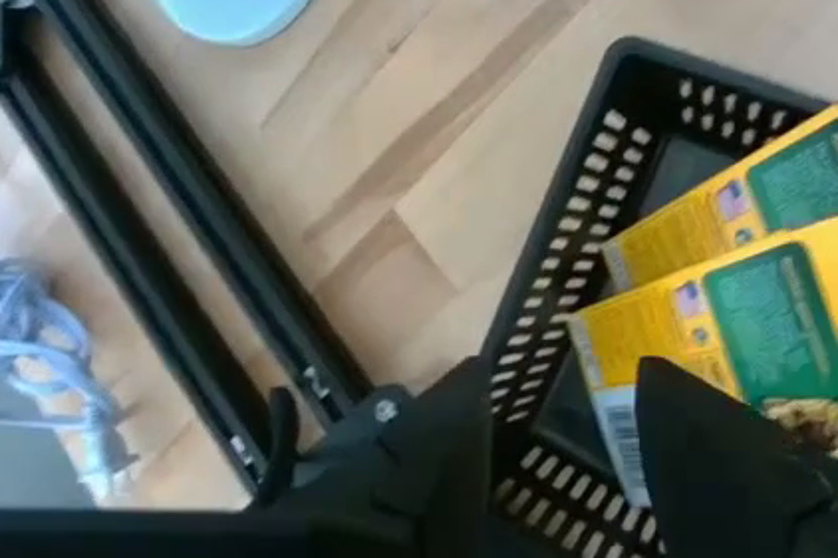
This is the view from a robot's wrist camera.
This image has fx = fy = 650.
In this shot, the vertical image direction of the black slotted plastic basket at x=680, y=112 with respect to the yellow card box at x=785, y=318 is up.
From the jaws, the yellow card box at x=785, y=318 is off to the right as seen in the photo.
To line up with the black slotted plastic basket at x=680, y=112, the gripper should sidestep right.
